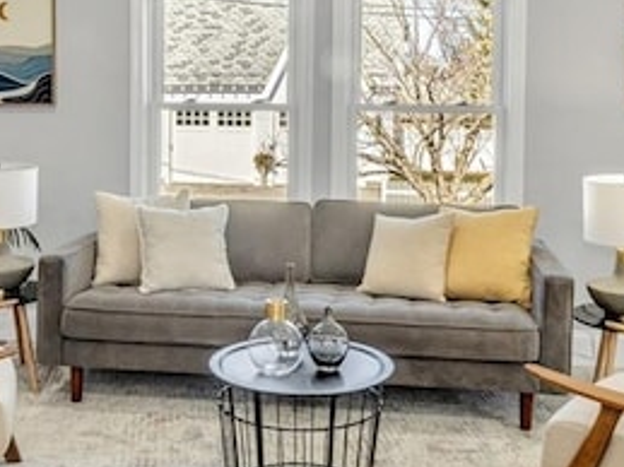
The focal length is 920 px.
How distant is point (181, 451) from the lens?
3.54 m

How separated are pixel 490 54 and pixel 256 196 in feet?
4.75

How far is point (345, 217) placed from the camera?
15.0 ft

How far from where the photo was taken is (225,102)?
4944 mm

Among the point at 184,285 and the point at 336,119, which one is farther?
the point at 336,119

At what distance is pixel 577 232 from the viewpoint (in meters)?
4.92

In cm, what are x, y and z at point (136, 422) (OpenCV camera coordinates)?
(-73, 77, 382)

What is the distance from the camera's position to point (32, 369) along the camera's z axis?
4.14 meters

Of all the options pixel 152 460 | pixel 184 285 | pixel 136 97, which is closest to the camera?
pixel 152 460

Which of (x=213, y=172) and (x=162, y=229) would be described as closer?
(x=162, y=229)

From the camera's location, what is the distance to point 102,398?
13.4 feet

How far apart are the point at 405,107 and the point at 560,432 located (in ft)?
8.18

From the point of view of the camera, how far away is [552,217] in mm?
4911

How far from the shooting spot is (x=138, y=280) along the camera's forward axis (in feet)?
13.9

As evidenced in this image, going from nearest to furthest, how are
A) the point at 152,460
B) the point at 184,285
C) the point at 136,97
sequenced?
1. the point at 152,460
2. the point at 184,285
3. the point at 136,97

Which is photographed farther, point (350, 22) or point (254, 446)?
point (350, 22)

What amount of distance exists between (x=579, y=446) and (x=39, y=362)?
91.7 inches

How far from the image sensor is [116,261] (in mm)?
4208

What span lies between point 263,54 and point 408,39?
0.77 meters

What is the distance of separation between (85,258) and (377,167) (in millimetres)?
1665

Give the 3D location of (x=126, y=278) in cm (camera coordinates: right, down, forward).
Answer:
(-85, 20, 420)

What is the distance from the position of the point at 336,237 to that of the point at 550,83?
1.38 metres

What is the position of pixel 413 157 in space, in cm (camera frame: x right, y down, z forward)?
(53, -41, 499)
